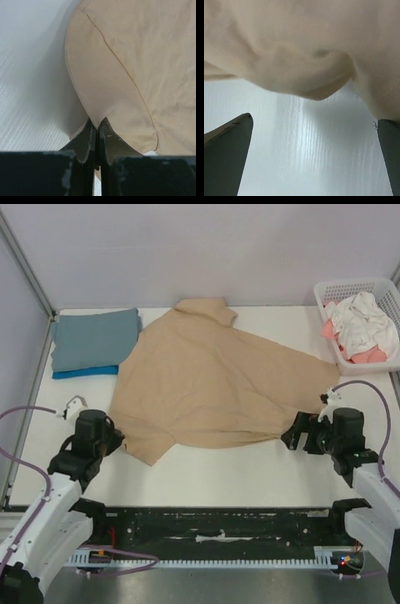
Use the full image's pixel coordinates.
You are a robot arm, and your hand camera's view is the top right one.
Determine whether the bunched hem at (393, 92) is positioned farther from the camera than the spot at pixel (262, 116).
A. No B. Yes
A
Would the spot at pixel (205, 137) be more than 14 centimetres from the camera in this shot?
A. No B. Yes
A
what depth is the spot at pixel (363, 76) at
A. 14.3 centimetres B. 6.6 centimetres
A
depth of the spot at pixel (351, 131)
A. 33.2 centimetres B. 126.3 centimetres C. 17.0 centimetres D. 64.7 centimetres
C
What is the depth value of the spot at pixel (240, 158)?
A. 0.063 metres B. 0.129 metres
B
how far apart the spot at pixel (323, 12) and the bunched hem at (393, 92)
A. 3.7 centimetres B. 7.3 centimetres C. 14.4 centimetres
B
